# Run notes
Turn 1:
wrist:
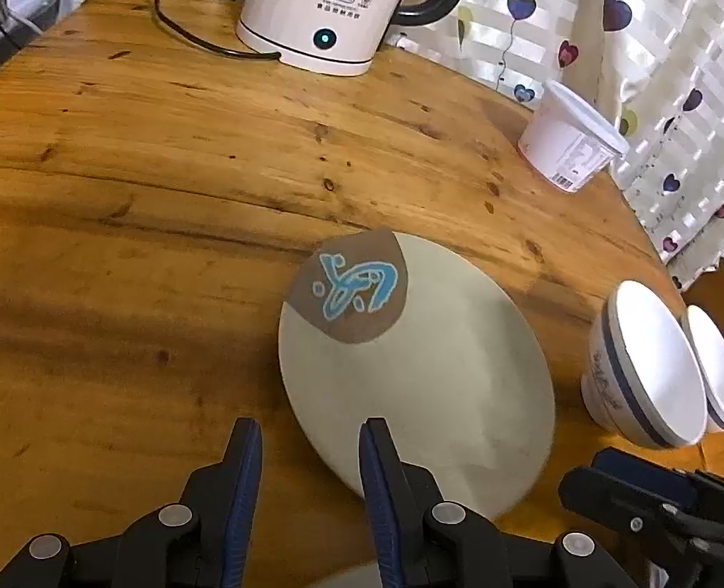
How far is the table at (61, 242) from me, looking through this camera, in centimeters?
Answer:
About 16.9 centimeters
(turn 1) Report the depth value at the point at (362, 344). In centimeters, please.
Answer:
About 19.5 centimeters
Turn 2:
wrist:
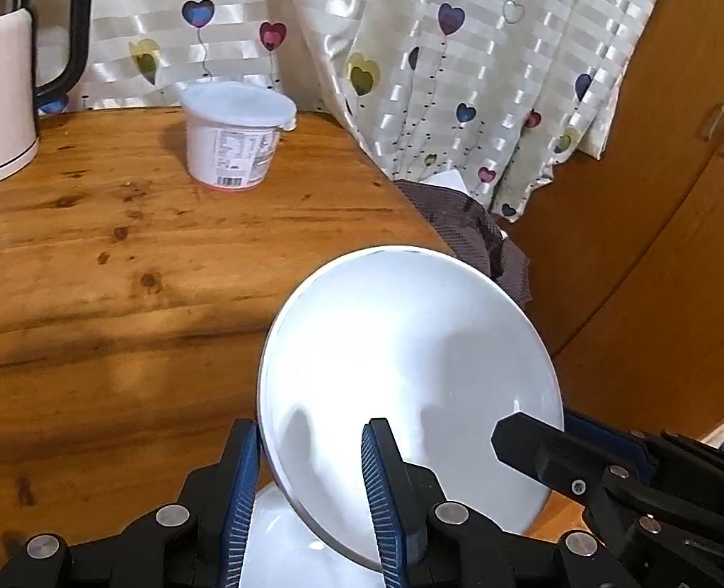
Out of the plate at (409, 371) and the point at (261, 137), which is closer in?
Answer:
The plate at (409, 371)
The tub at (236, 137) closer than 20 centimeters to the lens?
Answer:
No
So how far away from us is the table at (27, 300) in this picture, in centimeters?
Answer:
About 25.3 centimeters
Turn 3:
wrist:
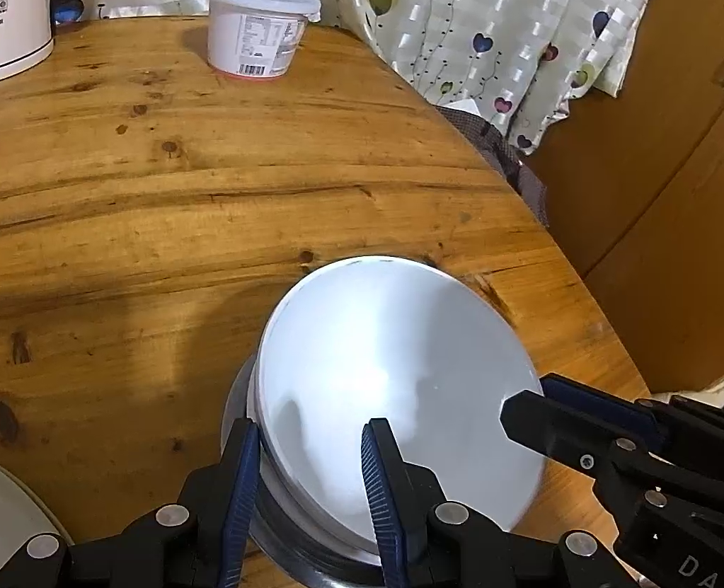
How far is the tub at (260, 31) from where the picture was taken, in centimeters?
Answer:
About 34.8 centimeters
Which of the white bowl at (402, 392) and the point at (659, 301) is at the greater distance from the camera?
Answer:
The point at (659, 301)
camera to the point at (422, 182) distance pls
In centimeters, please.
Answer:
About 36.9 centimeters
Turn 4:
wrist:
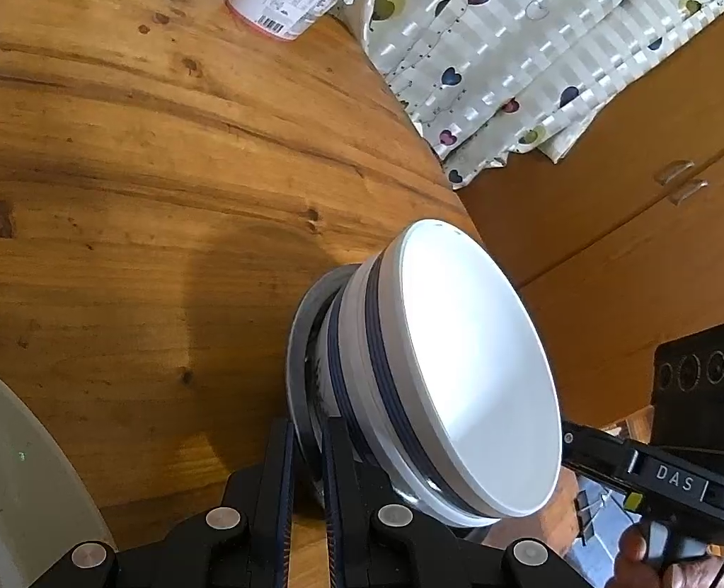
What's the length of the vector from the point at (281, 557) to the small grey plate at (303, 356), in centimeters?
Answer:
About 7.6 centimeters
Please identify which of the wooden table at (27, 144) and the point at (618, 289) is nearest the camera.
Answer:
The wooden table at (27, 144)
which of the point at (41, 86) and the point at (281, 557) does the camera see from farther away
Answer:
The point at (41, 86)
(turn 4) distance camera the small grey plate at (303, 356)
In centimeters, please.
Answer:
About 13.8 centimeters
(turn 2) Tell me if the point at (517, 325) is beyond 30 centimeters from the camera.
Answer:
No
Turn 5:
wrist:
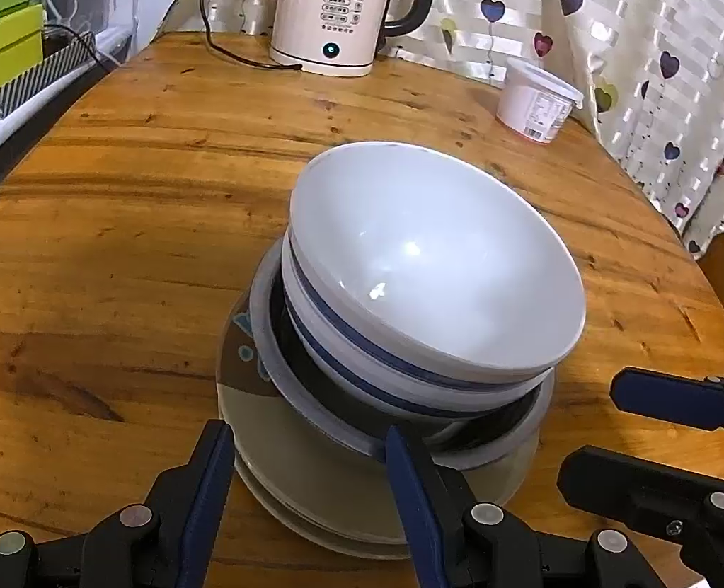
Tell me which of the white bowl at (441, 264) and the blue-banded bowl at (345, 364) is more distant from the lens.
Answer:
The white bowl
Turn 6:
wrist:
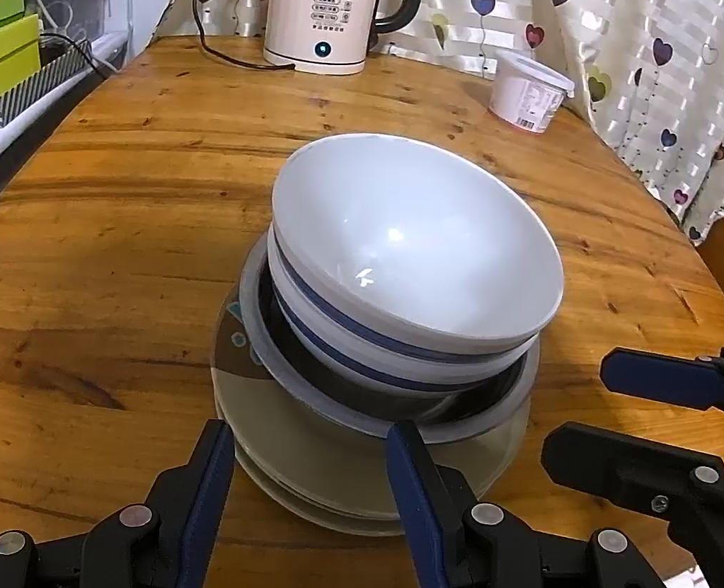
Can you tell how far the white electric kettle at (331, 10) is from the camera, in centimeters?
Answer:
About 46.1 centimeters
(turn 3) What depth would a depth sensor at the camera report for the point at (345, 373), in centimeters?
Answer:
About 16.4 centimeters
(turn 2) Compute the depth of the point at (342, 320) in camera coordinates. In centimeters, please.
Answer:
About 16.0 centimeters
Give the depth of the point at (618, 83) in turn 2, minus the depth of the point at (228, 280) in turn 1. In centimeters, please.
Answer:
57.2 centimeters
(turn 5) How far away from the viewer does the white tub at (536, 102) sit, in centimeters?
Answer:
About 49.3 centimeters
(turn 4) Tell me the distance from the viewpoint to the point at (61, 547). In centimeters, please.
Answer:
About 7.2 centimeters
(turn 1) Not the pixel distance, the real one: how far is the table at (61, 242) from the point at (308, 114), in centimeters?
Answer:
About 20.8 centimeters
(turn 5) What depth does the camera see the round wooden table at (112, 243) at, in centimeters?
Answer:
About 23.7 centimeters
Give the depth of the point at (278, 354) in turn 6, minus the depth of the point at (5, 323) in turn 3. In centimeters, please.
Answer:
-2.2 centimeters
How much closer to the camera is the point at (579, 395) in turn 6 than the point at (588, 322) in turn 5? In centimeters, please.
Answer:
5.6 centimeters
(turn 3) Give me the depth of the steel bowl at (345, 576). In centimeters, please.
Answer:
About 12.5 centimeters
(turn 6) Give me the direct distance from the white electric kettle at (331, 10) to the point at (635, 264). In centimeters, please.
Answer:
About 45.1 centimeters
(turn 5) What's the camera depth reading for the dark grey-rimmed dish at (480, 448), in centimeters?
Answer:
About 13.6 centimeters
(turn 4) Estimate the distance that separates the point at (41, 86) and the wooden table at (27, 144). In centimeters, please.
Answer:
About 4.6 centimeters
